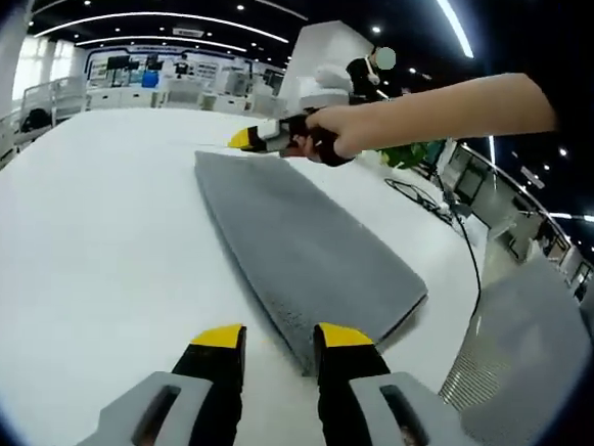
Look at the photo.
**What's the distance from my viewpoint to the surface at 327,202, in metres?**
Close to 0.330 m.

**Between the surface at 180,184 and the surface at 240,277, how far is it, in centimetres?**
About 18.0 cm apart.

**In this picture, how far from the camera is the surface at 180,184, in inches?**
Roughly 10.7 in from the viewpoint.

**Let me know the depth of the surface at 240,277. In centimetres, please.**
That's 17.8 cm.

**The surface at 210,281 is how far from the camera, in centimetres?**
I'd estimate 16.3 cm.

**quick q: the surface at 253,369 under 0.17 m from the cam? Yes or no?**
Yes

